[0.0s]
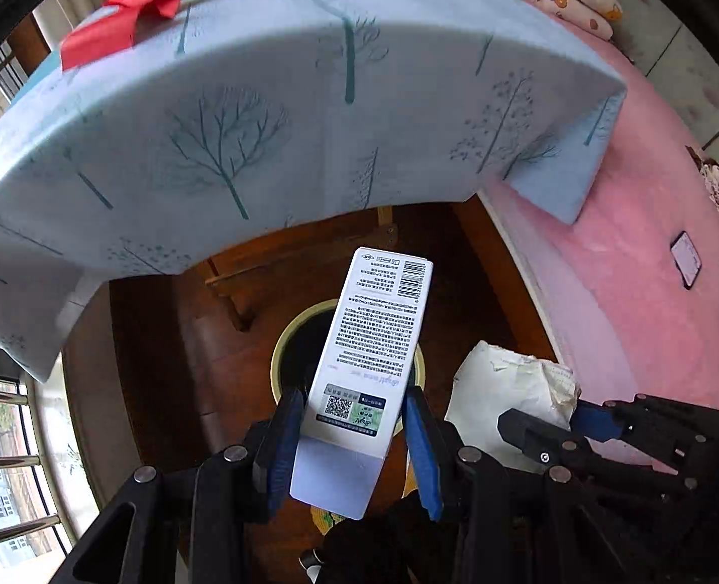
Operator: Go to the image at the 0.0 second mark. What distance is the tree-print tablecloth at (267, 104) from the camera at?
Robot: About 145 mm.
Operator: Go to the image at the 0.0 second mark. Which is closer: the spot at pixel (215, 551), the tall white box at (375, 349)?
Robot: The spot at pixel (215, 551).
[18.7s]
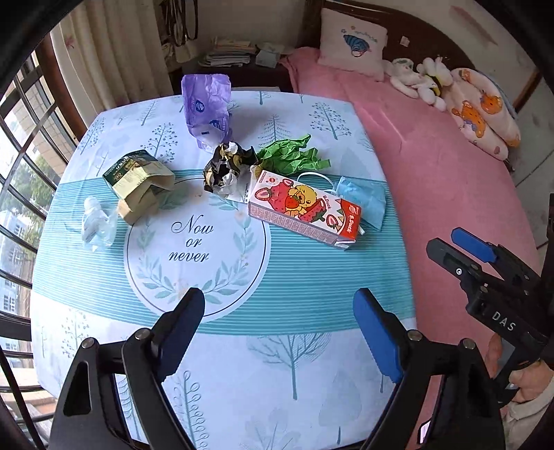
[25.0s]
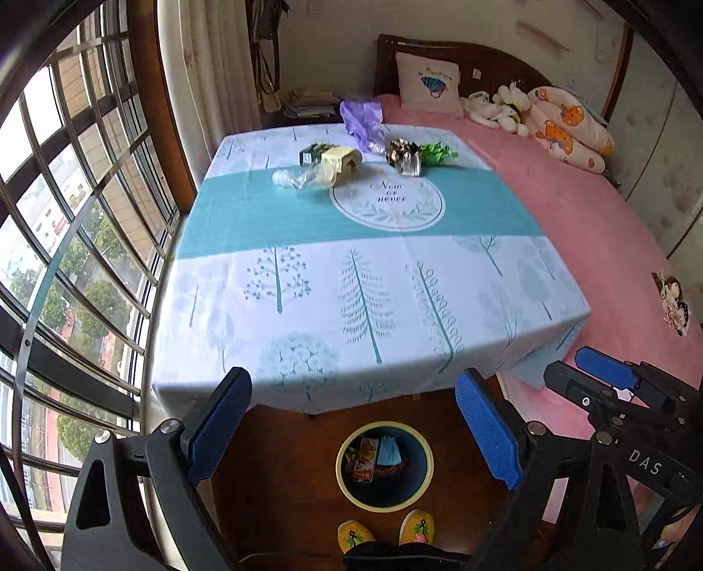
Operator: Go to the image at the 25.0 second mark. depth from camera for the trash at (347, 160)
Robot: About 431 mm.
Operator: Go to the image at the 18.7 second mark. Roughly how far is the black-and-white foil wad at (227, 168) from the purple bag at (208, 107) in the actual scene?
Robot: About 144 mm.
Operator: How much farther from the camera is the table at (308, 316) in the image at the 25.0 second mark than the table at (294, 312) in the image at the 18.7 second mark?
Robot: 68 mm.
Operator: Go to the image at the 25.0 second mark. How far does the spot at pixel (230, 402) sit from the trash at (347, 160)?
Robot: About 439 mm.
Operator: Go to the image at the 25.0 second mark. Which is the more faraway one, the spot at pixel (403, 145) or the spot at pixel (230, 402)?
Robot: The spot at pixel (403, 145).
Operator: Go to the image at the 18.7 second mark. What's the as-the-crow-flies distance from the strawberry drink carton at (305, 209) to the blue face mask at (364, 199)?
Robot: About 103 mm.
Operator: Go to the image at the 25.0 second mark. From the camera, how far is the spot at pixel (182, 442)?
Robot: About 66 mm.
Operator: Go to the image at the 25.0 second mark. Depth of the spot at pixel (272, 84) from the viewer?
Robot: About 920 mm.
